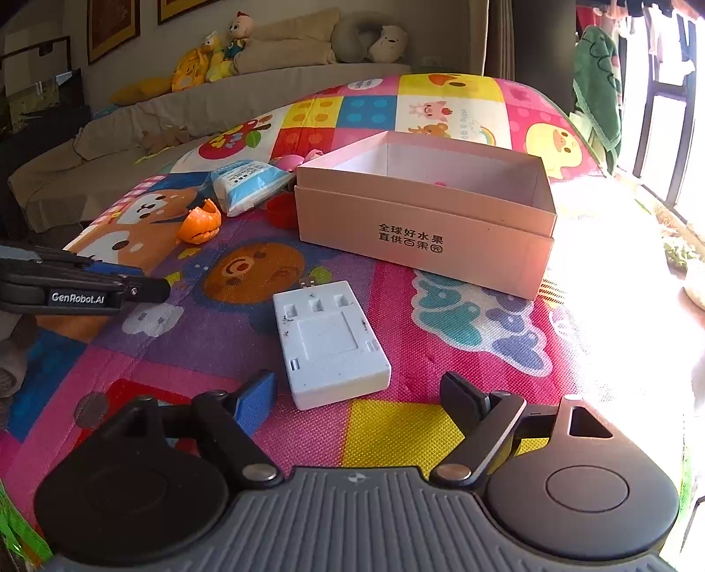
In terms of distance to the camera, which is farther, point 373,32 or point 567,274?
point 373,32

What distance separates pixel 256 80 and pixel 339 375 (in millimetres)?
1452

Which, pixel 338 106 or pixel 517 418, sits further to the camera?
pixel 338 106

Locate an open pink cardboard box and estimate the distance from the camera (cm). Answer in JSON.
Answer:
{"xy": [422, 237], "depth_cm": 22.7}

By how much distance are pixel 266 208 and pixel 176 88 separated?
170.3cm

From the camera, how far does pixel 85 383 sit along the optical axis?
15.7cm

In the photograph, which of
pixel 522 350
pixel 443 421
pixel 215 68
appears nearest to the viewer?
pixel 443 421

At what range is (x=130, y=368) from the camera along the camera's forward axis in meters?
0.170

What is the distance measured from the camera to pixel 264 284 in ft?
0.784

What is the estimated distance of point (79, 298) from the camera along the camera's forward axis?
0.391 ft

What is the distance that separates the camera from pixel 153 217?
0.361 metres

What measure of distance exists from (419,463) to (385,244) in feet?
0.531

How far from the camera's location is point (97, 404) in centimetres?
14.6

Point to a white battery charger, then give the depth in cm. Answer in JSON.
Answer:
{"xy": [331, 347], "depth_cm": 16.3}

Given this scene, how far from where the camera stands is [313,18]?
1039mm

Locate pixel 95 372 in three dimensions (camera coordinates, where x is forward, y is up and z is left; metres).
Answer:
(0.165, -0.050, 0.174)

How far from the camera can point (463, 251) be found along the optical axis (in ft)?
0.720

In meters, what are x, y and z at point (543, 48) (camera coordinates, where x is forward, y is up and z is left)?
(0.722, 0.835, -0.624)

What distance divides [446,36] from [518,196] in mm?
1174
